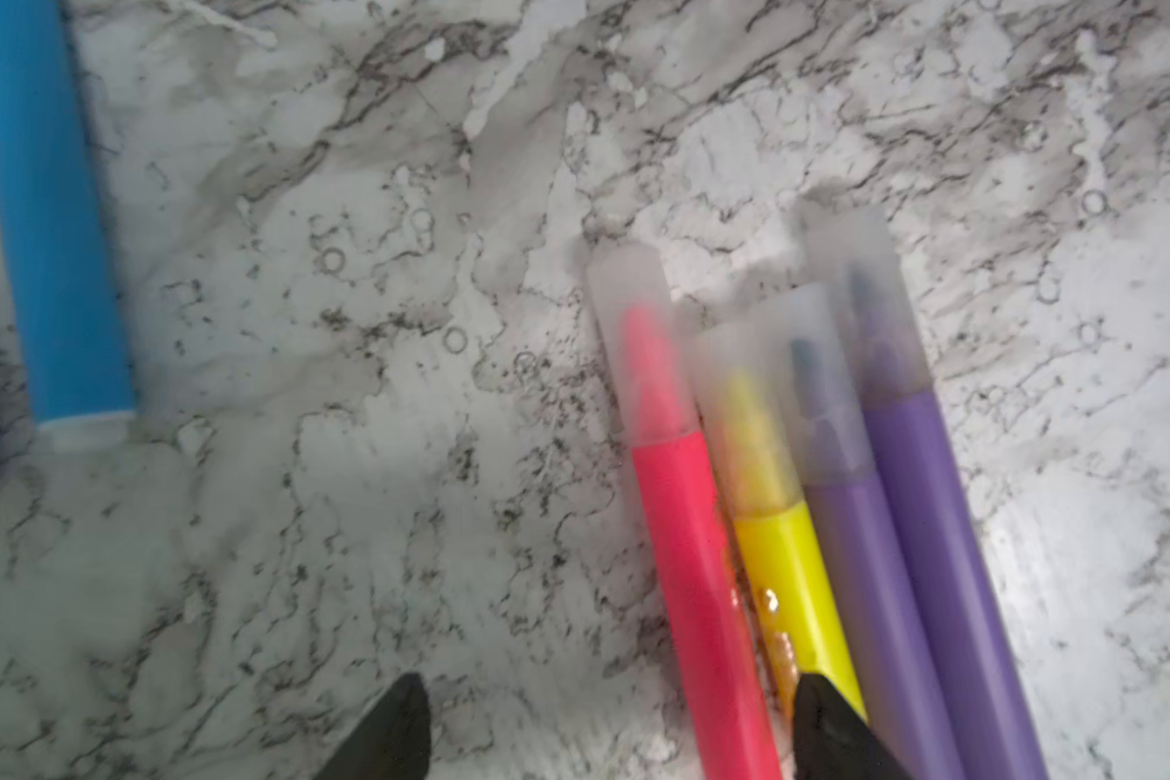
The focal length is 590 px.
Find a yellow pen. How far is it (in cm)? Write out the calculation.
Location: (805, 640)
Edge pixels: (734, 536), (809, 515)
Size in the image = sqrt((809 - 734)^2 + (536 - 515)^2) = 78 px
Physical size ≈ 1.5 cm
Depth = focal length * physical size / size in the image = 590 * 1.5 / 78 = 11.3 cm
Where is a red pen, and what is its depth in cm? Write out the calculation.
Location: (624, 277)
Edge pixels: (659, 577), (729, 560)
Size in the image = sqrt((729 - 659)^2 + (577 - 560)^2) = 72 px
Physical size ≈ 1.4 cm
Depth = focal length * physical size / size in the image = 590 * 1.4 / 72 = 11.5 cm
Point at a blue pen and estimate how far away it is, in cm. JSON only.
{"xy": [71, 327], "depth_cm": 11.2}
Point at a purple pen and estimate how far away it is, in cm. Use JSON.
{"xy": [851, 247], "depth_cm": 12.0}
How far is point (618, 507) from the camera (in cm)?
12.4
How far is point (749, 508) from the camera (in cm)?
11.5
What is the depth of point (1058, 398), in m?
0.125
